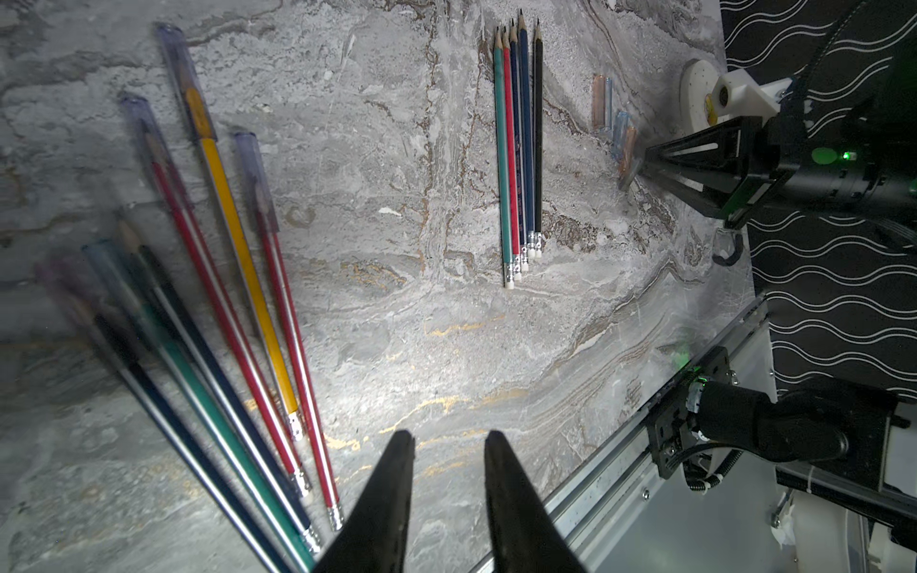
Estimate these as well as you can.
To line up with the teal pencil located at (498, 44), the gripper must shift right.
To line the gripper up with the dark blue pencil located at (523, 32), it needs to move 59 mm to the right.
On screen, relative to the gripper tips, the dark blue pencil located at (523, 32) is higher.
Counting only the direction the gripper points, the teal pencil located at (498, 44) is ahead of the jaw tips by 228 mm.
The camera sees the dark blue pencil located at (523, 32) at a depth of 257 mm.
